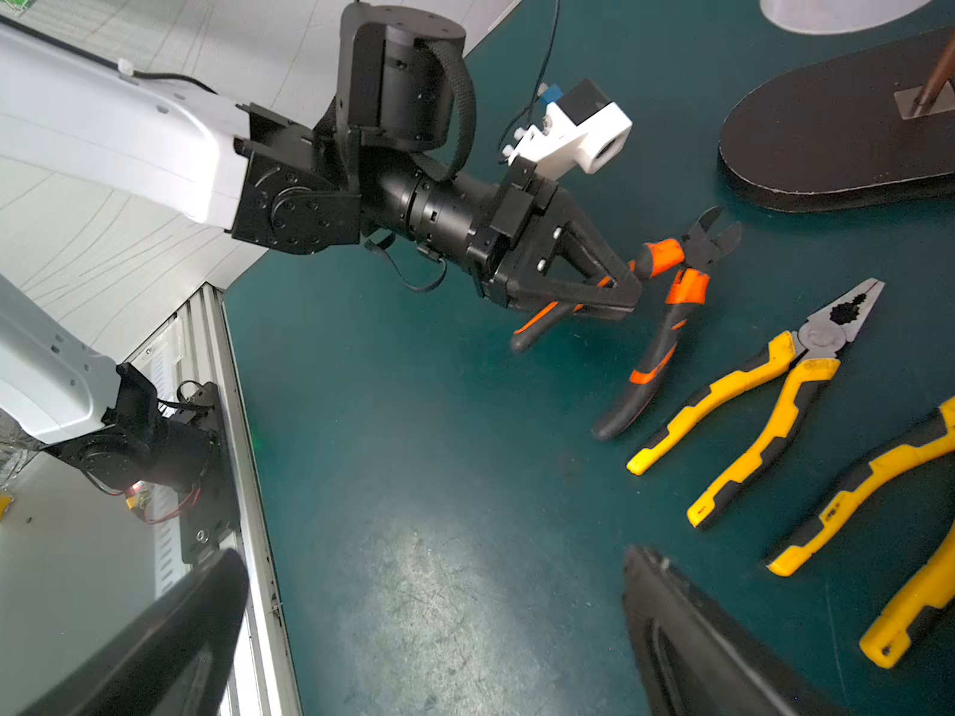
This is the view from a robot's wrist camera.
> Determine the left-right offset of the pliers at (803, 351) from the fingertips.
A. 23 centimetres right B. 23 centimetres left
A. 23 centimetres right
> Along the direction of approach, how far does the pliers at (803, 351) lie ahead of the tips?
A. 16 centimetres B. 9 centimetres C. 28 centimetres D. 51 centimetres
A. 16 centimetres
